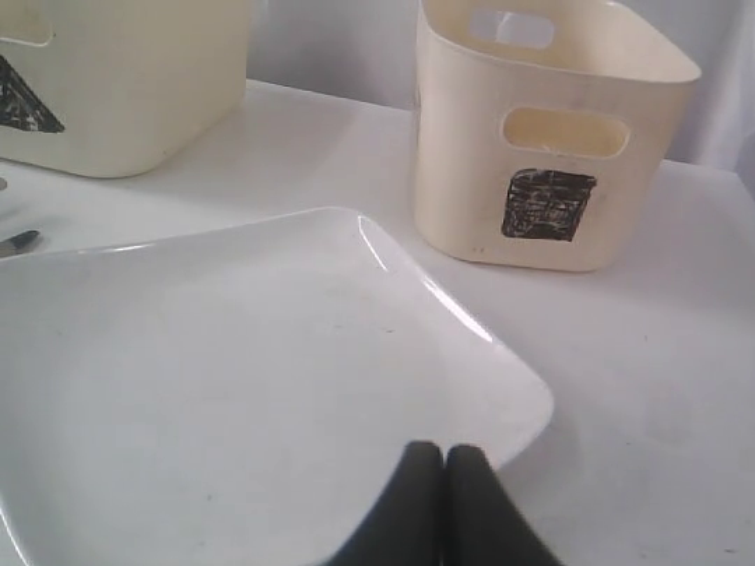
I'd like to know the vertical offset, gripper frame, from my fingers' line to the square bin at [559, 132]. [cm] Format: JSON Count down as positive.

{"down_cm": -1.9}

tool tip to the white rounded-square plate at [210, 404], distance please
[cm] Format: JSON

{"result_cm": 26.1}

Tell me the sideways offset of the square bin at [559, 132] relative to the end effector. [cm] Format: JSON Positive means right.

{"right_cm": 8.1}

